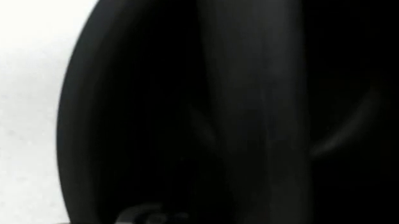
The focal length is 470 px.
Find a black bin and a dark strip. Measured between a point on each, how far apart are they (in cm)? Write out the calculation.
Black bin: at (83, 87), depth ≈ 13.4 cm
Dark strip: at (256, 53), depth ≈ 11.6 cm
Offset in the image plane ≈ 4.9 cm
Depth offset = 13.4 - 11.6 = 1.8 cm
Distance = √(offset in the image plane² + depth offset²) = √(4.9² + 1.8²) = 5.2 cm
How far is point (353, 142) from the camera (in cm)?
26.9
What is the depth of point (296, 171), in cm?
13.1
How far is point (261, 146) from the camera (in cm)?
12.5
